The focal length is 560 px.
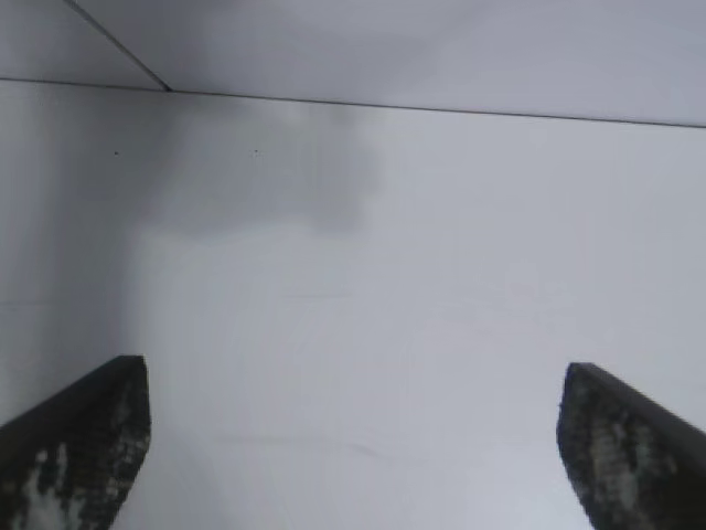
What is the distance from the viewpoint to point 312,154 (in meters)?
0.30

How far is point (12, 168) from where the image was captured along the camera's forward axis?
31.0 cm

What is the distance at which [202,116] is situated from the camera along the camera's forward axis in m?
0.31

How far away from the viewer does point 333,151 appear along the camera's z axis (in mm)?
302

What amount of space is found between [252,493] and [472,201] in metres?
0.19

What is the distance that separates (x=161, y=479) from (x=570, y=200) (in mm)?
257

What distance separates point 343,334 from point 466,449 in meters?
0.08

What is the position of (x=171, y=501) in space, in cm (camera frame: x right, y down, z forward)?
(-9.4, 12.7, 29.0)

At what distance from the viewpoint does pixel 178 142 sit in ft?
1.01

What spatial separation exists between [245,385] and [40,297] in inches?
4.70

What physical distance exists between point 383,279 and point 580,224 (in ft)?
0.35

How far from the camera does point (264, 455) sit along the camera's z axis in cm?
28.9

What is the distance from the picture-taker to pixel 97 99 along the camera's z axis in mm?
314

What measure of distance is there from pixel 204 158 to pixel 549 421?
0.739 ft

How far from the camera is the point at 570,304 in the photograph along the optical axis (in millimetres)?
292

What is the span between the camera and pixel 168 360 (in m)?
0.30

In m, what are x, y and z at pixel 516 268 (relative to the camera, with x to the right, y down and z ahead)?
(0.083, 0.008, 0.292)

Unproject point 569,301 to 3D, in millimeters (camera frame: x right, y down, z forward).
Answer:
(109, 25, 292)
